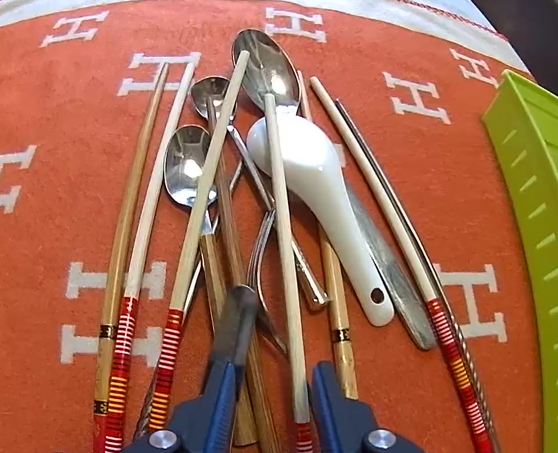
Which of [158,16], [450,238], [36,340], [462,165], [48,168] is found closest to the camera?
[36,340]

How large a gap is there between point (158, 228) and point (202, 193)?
28 millimetres

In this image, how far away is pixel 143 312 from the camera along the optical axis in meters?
0.141

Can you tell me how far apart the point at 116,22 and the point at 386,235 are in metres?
0.253

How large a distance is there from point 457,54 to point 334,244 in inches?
10.54

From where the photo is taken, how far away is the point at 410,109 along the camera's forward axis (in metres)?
0.230

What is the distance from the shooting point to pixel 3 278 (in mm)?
134

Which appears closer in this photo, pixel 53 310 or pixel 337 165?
pixel 53 310

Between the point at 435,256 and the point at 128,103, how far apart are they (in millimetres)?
193

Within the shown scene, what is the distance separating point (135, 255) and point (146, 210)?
23 mm

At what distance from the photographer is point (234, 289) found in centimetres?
14.0

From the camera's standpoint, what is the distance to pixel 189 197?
0.164 meters

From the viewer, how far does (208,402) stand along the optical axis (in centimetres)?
8.8

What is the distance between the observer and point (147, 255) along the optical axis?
0.502 feet

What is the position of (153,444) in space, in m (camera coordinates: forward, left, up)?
(0.068, 0.029, -0.049)

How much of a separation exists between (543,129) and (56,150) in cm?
36.5

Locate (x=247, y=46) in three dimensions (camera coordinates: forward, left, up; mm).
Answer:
(196, 18, 108)

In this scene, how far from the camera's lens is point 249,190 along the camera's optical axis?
0.577ft

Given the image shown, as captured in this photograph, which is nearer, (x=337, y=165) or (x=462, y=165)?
(x=337, y=165)

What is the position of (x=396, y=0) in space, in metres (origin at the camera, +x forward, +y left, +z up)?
(0.324, -0.127, 0.252)

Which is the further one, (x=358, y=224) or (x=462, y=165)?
(x=462, y=165)

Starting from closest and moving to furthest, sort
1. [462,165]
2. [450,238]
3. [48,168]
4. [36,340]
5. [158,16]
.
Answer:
[36,340]
[48,168]
[450,238]
[462,165]
[158,16]

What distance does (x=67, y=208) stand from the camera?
0.513 feet
